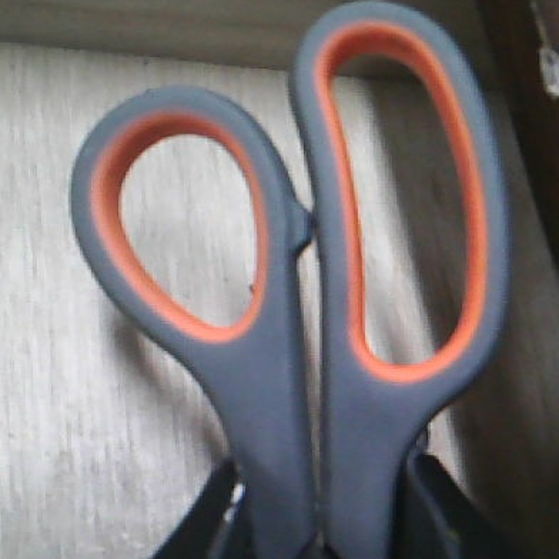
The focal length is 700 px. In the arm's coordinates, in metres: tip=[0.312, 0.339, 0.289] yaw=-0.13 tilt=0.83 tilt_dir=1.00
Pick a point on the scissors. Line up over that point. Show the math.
Scissors: at (322, 541)
Where the gripper would land: (321, 514)
Error right in the image ≈ -0.009 m
Error up in the image ≈ -0.006 m
Image right, in the arm's axes = (cos(yaw), sin(yaw)) = (cos(-0.13), sin(-0.13)) = (0.992, -0.130)
Image up, in the arm's axes = (-sin(yaw), cos(yaw)) = (0.130, 0.992)
Move = error right * image right + error up * image up = -0.009 * (0.992, -0.130) + (-0.006) * (0.130, 0.992) = (-0.010, -0.005) m
Goal = tip + move = (0.312, 0.339) + (-0.010, -0.005) = (0.302, 0.334) m
Length of the move = sqrt((-0.010)^2 + (-0.005)^2) = 0.011 m
Lined up before moving (within 0.02 m)? 0.011 < 0.02, so yes
